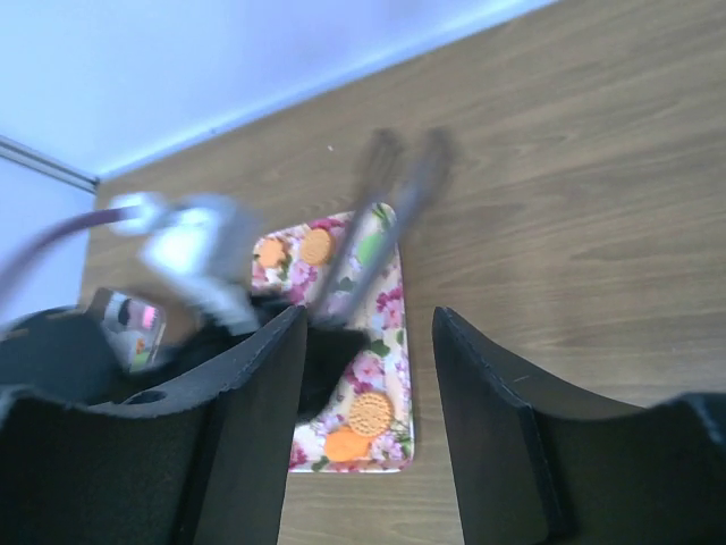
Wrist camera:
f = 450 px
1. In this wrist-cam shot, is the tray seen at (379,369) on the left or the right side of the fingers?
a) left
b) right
b)
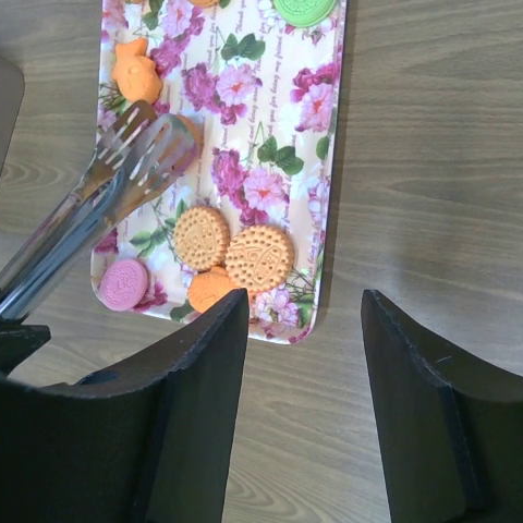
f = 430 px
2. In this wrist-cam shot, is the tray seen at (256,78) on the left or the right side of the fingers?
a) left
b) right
a)
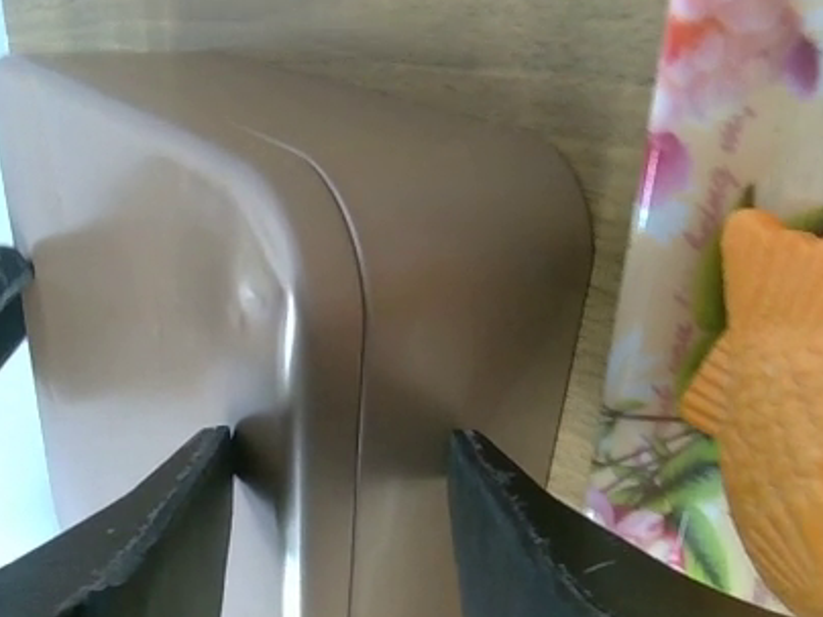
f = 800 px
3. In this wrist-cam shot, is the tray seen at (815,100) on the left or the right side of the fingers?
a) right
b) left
a)
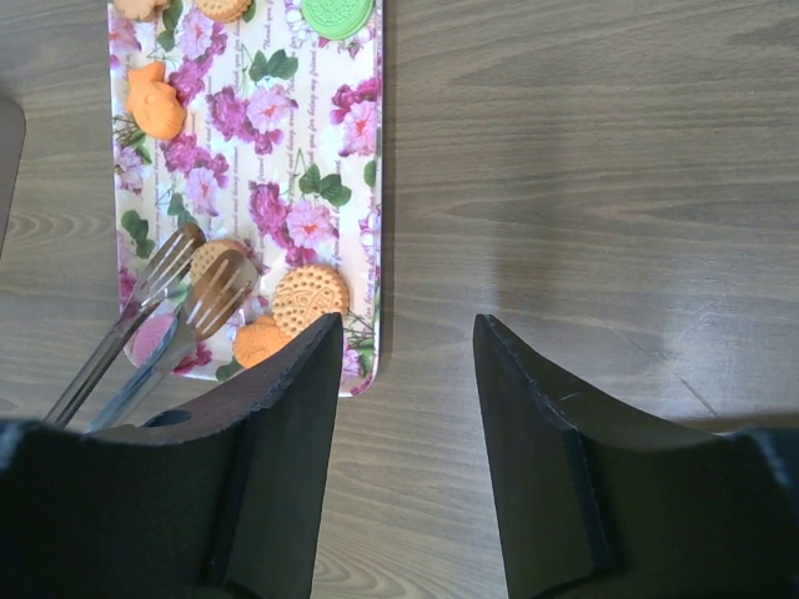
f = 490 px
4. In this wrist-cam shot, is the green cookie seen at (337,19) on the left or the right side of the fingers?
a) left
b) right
a)
